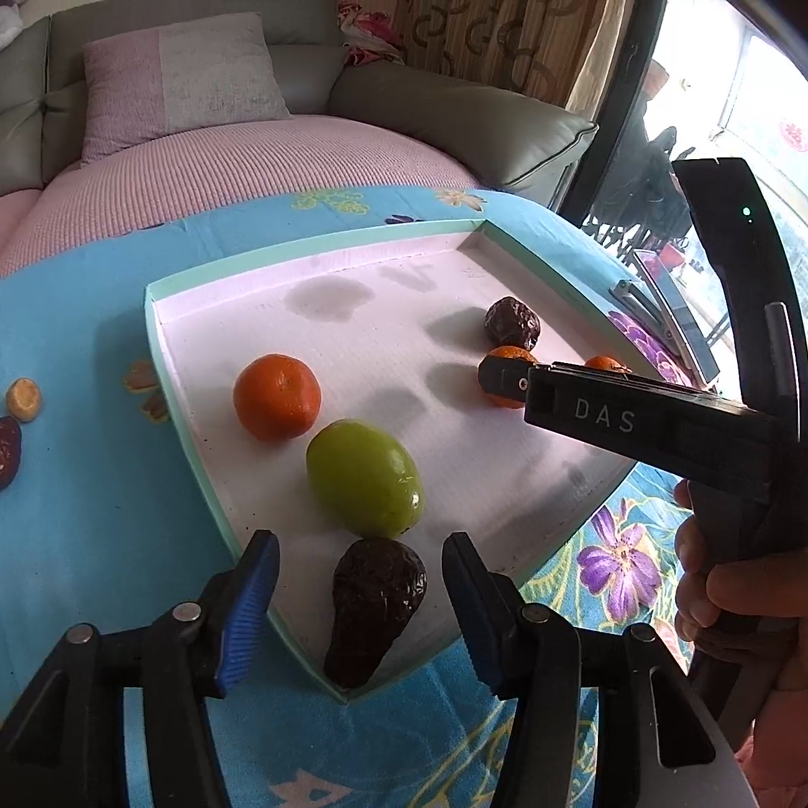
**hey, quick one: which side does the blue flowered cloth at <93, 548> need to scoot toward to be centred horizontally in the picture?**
Right.

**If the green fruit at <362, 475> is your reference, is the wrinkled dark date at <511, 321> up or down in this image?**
Up.

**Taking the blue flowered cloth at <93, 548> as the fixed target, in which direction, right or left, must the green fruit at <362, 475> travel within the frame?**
Left.

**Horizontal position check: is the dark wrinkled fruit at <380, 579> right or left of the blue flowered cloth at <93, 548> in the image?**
Right.

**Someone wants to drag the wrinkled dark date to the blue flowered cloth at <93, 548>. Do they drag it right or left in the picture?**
Left.

